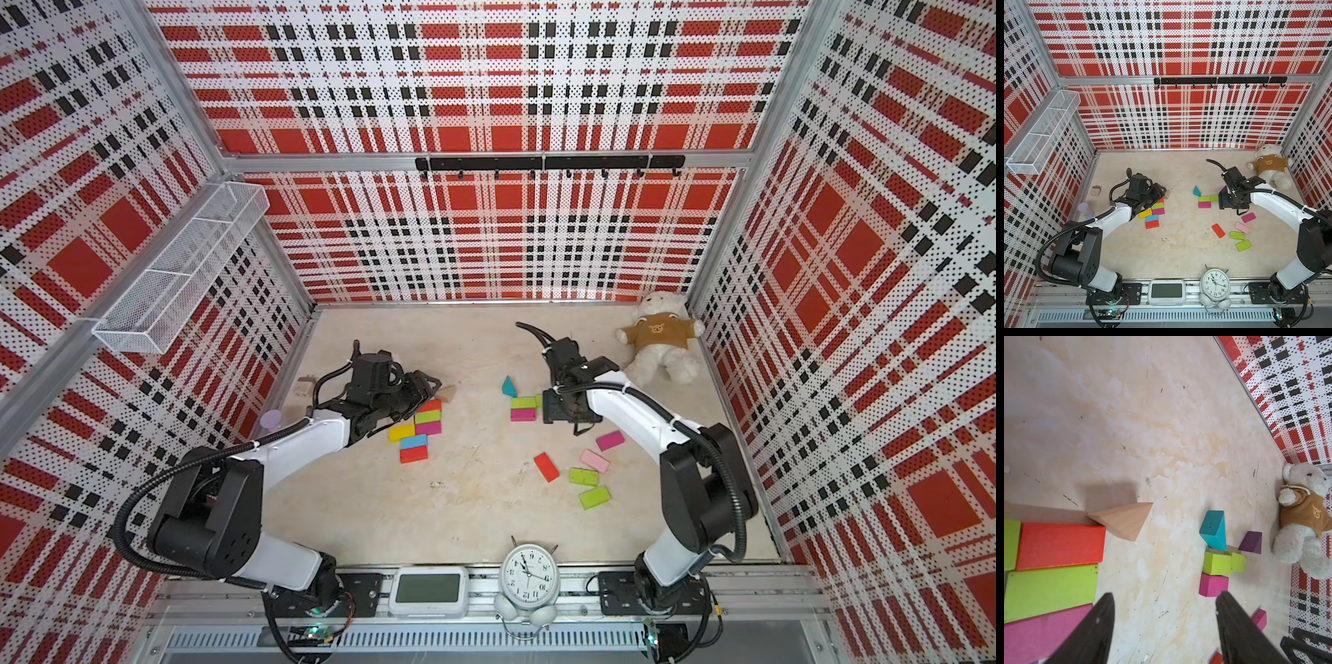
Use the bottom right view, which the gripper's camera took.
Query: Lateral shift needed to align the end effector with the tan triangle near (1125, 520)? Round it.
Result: Left: 3 centimeters
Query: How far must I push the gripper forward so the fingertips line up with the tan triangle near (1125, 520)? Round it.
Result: 7 centimeters
